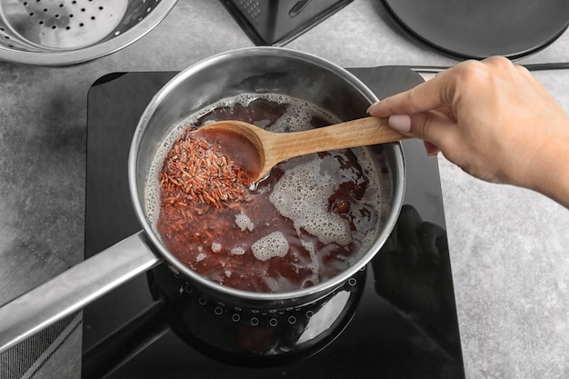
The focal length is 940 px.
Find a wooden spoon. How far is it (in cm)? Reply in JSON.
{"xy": [303, 139], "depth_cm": 69.3}
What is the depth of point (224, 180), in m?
0.713
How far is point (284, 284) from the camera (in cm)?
69.0
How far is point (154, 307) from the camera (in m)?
0.721
